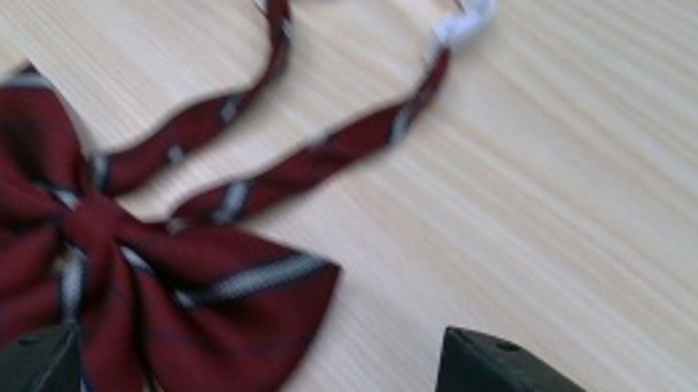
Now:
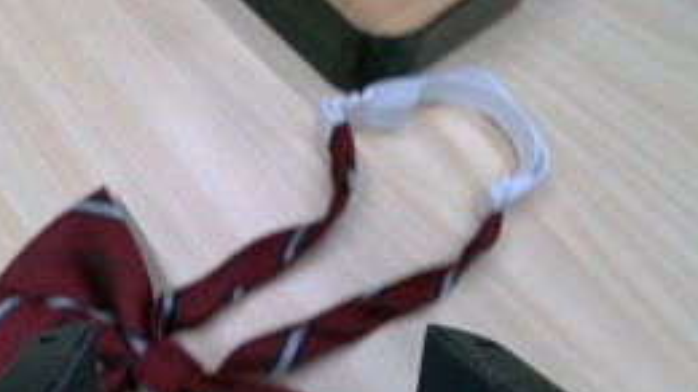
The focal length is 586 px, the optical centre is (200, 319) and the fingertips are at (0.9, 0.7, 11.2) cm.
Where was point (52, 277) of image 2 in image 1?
out of view
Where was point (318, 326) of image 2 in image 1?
[265, 178]
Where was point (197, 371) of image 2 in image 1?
[133, 223]
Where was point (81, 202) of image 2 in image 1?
[7, 80]
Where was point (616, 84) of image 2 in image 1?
out of view
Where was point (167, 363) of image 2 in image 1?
[100, 215]
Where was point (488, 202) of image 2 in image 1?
[433, 43]
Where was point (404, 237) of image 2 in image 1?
[346, 90]
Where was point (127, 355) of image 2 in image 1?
[56, 212]
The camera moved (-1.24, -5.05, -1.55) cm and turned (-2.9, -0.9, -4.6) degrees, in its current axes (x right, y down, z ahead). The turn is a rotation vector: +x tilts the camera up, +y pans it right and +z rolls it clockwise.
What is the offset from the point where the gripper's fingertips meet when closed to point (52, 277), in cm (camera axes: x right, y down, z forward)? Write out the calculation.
Match in image 1: out of view, so can't triangulate
Estimated depth ≈ 18.8 cm
Right of the camera = (x - centre x) · depth / focal length = (52 - 200) · 18.8 / 586 = -4.7 cm
Down from the camera = (y - centre y) · depth / focal length = (277 - 319) · 18.8 / 586 = -1.3 cm
Offset = (right, down, depth) - fingertips = (-4.7, -1.3, 18.8) - (0.9, 0.7, 11.2) = (-5.6, -2.0, 7.6) cm
Between the fingers? no
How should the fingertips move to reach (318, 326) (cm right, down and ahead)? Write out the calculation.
Match in image 1: (265, 178)
Lens distortion: small
With the camera's turn undone = (265, 178) rotated by (2.9, 0.9, 4.6) degrees = (288, 152)
Shift in y = 152 - 326 = -174 px
Pixels from centre = 152 - 319 = -167 px
Depth = (focal length · move down - pixels from centre · move ahead) / shift = (586 · (-5.05) - (-167) · (-1.55)) / (-174) = (-2959.3 - 258.85) / (-174) = -3218.15 / (-174) = 18.5 cm
Right of the camera = (x - centre x) · depth / focal length = (318 - 200) · 18.5 / 586 = 3.7 cm
Down from the camera = (y - centre y) · depth / focal length = (326 - 319) · 18.5 / 586 = 0.2 cm
Offset = (right, down, depth) - fingertips = (3.7, 0.2, 18.5) - (0.9, 0.7, 11.2) = (2.8, -0.5, 7.3) cm
Between the fingers? no
